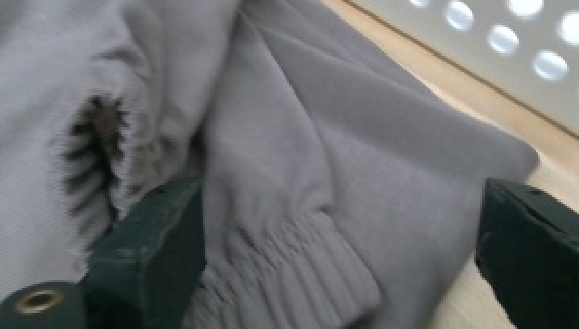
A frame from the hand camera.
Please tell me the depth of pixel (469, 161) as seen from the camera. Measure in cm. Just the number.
11.5
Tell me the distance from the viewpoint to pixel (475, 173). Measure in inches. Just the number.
4.5
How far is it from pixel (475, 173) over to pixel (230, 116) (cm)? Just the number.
6.8
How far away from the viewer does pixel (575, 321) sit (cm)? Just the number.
6.6
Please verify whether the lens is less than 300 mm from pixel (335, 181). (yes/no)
Yes.
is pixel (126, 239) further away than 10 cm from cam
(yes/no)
No.
